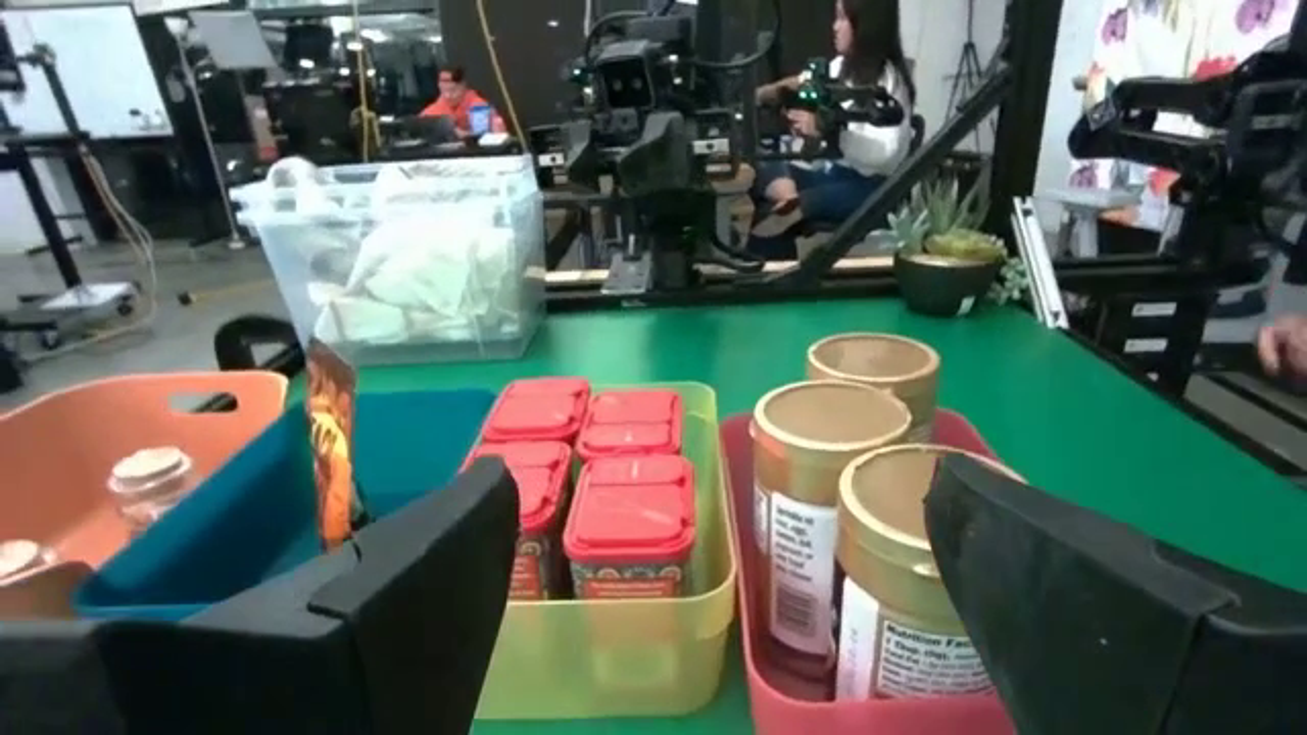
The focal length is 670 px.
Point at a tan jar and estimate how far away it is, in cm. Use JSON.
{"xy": [824, 419], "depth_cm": 26.5}
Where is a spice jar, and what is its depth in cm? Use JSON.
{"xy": [152, 478], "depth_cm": 34.7}
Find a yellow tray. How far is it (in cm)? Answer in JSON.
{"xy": [615, 656], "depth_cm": 25.3}
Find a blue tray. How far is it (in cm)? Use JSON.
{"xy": [233, 537], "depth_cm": 33.3}
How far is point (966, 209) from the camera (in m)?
0.80
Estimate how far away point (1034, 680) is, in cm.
8.0
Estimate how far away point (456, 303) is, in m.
0.69
